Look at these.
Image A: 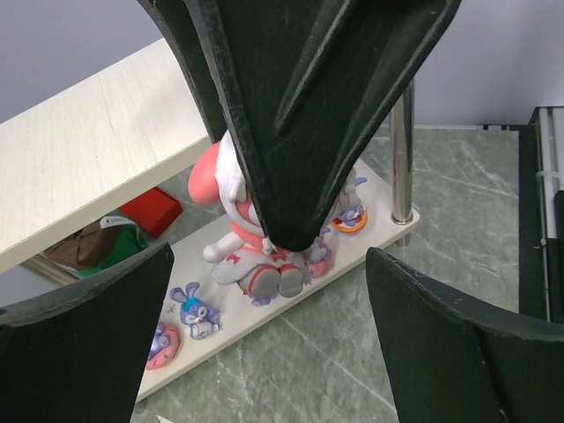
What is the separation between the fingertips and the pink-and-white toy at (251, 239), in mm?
The separation between the fingertips and the pink-and-white toy at (251, 239) measures 40 millimeters.
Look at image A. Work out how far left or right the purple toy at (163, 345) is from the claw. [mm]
To be in line with the purple toy at (163, 345), the fingertips should slide 146 millimeters to the left.
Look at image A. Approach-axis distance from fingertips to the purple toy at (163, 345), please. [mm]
The forward offset of the purple toy at (163, 345) from the gripper's fingertips along the gripper's axis is 67 millimeters.
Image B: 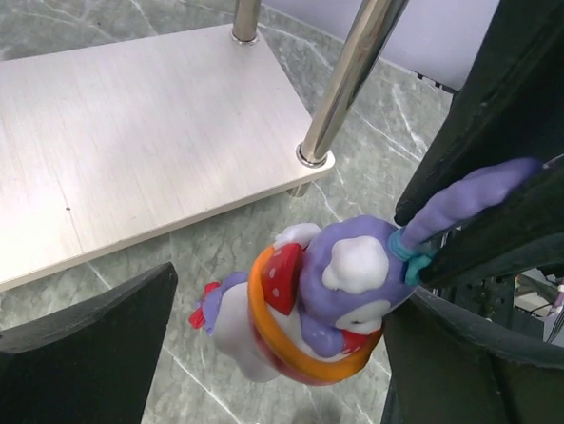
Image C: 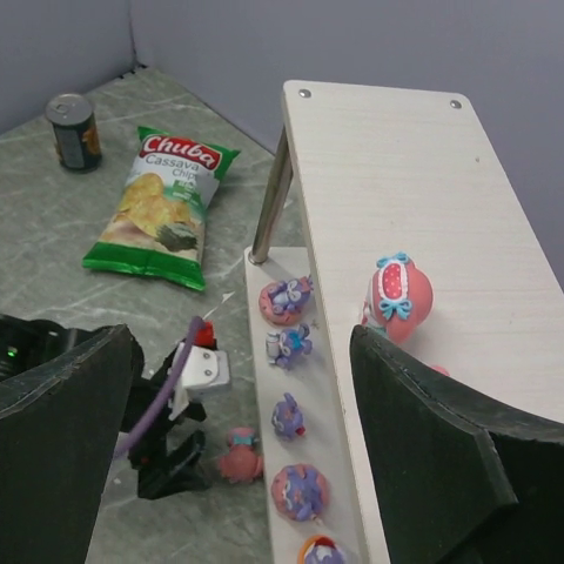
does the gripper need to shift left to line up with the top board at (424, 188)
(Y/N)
N
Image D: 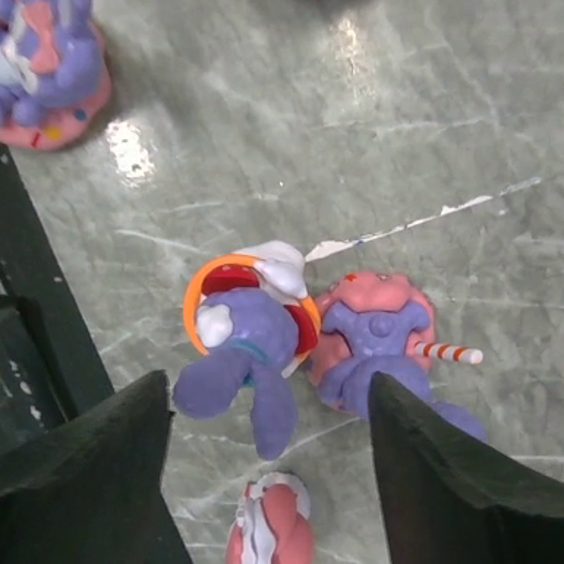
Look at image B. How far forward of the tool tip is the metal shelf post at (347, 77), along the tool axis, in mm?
The axial distance from the jaws to the metal shelf post at (347, 77) is 166 millimeters.
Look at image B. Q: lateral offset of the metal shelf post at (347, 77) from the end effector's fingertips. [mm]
The left/right displacement of the metal shelf post at (347, 77) relative to the tool tip is 45 millimeters to the right.
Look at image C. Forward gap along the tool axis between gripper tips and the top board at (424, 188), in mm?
Along the tool axis, the top board at (424, 188) sits beyond the tool tip by 236 millimeters.
